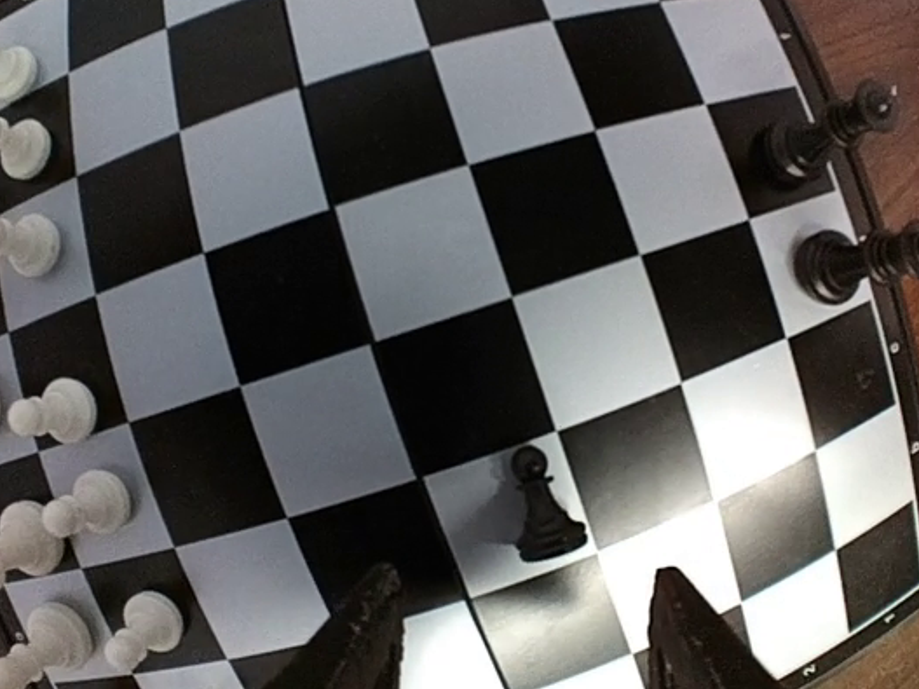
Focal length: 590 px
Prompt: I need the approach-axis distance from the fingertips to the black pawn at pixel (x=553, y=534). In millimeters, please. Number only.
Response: 21

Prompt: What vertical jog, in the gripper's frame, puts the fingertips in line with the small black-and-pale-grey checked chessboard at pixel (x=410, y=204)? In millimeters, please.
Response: up by 51

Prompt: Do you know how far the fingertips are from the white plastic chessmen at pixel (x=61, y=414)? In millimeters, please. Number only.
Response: 110

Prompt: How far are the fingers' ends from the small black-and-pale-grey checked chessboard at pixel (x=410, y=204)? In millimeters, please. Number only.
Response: 85

